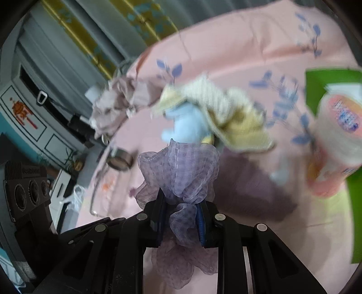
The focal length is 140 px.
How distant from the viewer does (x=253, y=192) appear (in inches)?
5.90

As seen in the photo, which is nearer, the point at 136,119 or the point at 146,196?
the point at 146,196

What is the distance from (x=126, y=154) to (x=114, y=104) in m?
0.302

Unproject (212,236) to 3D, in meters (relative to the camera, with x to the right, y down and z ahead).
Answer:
(0.018, 0.045, 0.066)

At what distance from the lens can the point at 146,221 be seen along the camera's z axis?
0.073m

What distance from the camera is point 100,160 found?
44.6cm

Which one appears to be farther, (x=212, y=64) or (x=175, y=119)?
(x=212, y=64)

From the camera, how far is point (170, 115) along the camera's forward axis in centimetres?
20.5

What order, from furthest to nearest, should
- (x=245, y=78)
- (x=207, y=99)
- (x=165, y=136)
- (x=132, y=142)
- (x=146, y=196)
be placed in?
(x=132, y=142)
(x=245, y=78)
(x=165, y=136)
(x=207, y=99)
(x=146, y=196)

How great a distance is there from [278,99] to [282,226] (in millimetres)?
227

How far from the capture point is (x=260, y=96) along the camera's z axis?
0.787 feet

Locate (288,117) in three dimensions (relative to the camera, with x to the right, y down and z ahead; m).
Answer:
(0.185, -0.064, 0.177)

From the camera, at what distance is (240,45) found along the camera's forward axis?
1.044 ft

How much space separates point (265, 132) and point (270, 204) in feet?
0.374

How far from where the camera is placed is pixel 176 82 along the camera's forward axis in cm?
49.9

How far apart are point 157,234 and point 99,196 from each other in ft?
1.107

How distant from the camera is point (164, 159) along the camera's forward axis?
10.5 centimetres
